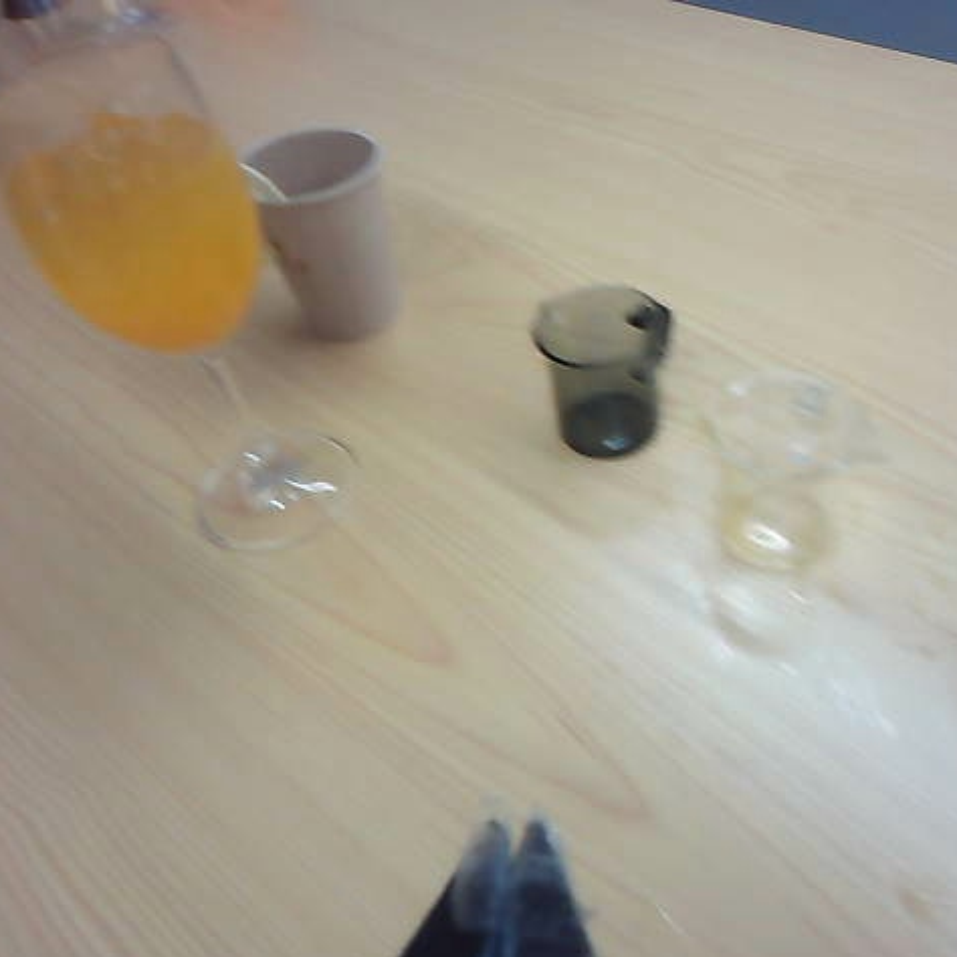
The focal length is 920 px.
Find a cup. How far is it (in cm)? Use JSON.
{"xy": [324, 223], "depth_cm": 44.8}
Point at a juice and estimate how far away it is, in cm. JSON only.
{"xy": [132, 213], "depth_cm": 29.7}
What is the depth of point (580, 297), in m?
0.42
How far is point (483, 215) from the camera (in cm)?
58.6
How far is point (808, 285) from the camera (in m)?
0.51
